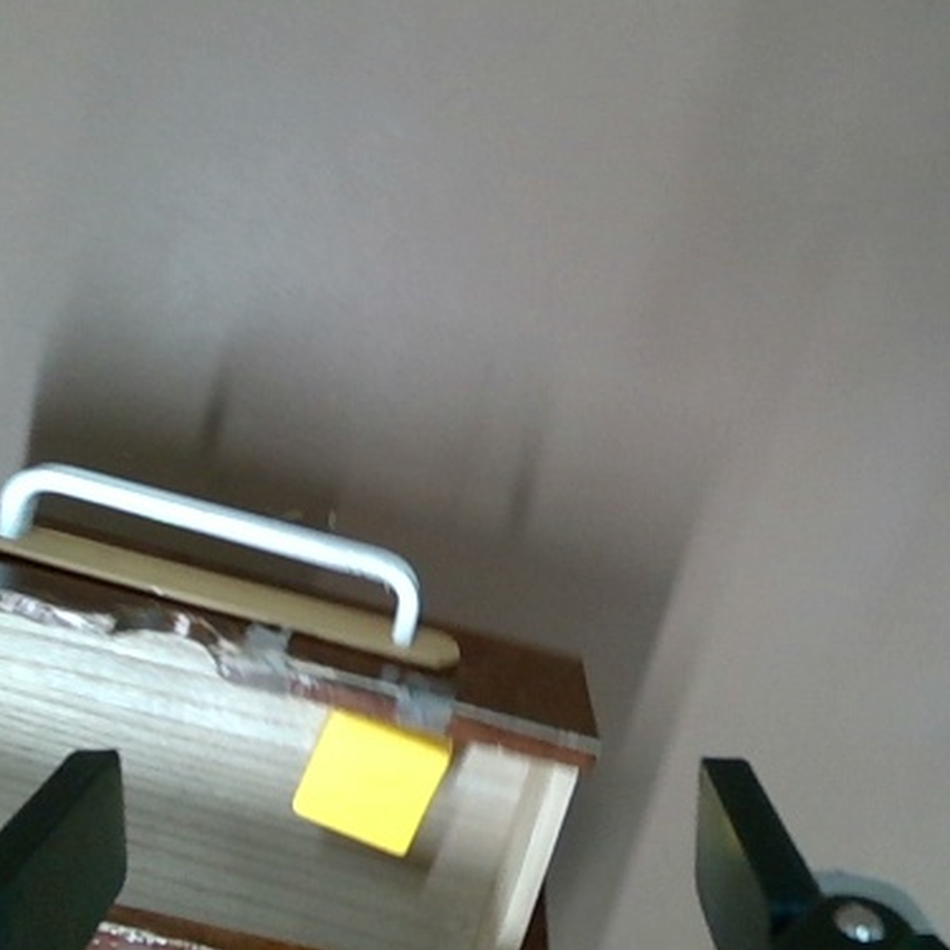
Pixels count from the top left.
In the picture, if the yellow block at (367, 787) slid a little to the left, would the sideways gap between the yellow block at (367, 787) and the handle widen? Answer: no
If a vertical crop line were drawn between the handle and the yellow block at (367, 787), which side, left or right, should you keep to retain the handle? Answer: left
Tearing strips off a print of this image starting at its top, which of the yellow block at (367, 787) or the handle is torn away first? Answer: the handle
